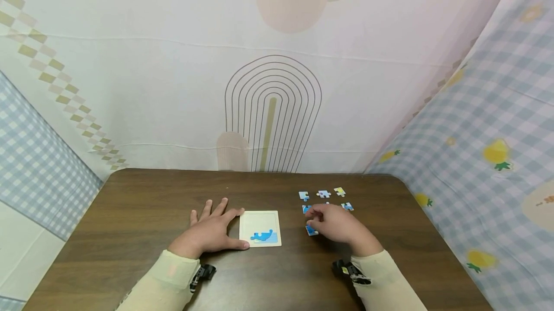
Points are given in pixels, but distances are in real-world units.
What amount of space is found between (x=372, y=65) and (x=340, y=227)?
406 millimetres

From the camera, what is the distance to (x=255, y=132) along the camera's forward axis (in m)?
0.595

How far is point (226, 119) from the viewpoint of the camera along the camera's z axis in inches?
21.43

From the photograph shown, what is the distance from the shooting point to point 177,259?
38.6 centimetres

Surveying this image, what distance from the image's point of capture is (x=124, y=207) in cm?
54.5

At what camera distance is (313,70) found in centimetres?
45.8

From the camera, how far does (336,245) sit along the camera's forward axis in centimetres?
55.4

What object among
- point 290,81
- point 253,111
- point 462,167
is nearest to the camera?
point 290,81

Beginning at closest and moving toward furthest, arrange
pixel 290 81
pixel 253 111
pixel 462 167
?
pixel 290 81
pixel 253 111
pixel 462 167

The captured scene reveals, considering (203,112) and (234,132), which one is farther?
(234,132)

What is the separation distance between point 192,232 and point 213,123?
0.297 m

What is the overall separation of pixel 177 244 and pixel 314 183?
459 millimetres

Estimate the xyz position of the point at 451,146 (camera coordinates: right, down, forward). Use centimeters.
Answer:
(53.0, -3.2, 62.0)

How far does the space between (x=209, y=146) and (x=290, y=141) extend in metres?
0.242

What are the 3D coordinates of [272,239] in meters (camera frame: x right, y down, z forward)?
(-0.007, 0.246, 0.545)

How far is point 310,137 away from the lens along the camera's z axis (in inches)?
24.28

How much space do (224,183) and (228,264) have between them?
26.2 cm

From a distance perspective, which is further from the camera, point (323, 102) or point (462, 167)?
point (462, 167)

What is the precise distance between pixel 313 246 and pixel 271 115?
0.404 meters

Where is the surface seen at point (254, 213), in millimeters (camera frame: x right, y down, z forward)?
(-59, 185, 593)

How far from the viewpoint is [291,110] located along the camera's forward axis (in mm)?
544

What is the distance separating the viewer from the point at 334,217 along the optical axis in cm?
47.5

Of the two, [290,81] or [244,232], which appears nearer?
[290,81]
